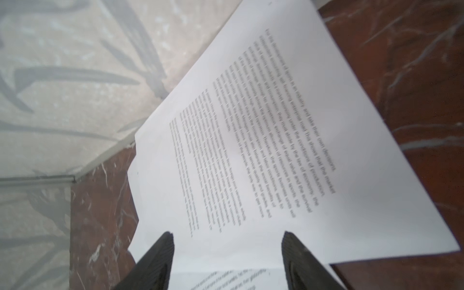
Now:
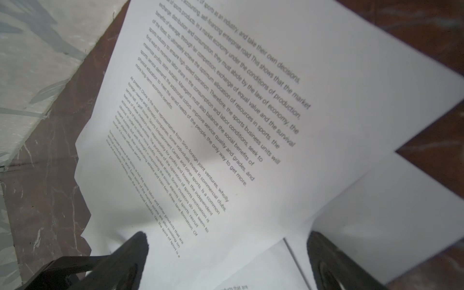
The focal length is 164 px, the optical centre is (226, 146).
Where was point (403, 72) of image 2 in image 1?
out of view
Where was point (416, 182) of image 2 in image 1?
out of view
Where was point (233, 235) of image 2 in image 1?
out of view
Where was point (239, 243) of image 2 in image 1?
out of view
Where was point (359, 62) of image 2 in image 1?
out of view
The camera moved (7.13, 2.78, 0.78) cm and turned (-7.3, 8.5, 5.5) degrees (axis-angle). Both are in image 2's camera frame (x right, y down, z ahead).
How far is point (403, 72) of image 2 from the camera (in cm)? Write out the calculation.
Same point in image 1: out of view, so can't triangulate
Depth by eye ≈ 7.3 cm
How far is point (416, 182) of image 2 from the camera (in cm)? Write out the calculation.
Same point in image 1: out of view, so can't triangulate
Depth by eye ≈ 7.3 cm
